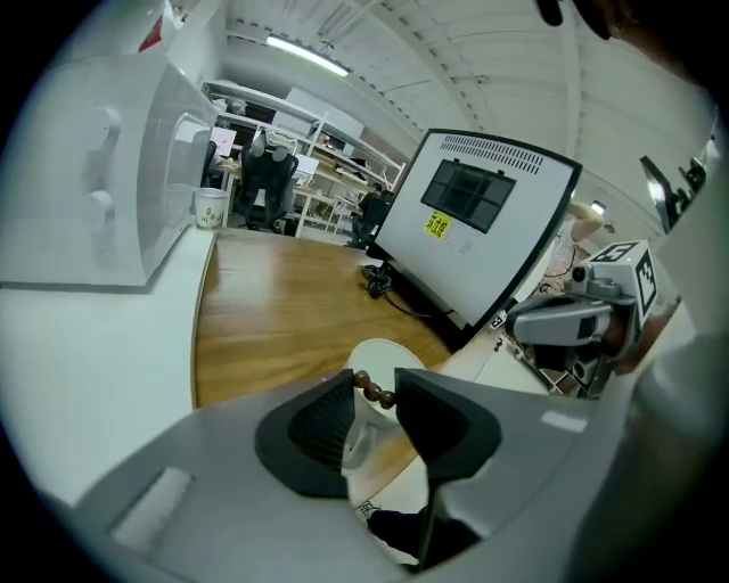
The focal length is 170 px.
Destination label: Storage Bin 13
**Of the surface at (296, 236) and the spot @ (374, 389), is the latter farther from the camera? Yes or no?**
no

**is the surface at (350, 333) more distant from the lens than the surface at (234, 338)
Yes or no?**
yes

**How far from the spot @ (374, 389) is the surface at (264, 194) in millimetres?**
The distance is about 1784 mm.

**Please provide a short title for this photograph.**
Gripper Holding Brown Beads in a Workshop

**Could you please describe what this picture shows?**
A fisheye view shows a gripper with black fingertips holding small brown beads above a pale, round-rimmed container, with a table, a monitor-like panel, a second gripper-like device and an office or workshop in the background.

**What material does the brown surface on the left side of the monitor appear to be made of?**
The brown surface appears to be made of wood.

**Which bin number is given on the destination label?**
The destination label gives bin number 13.

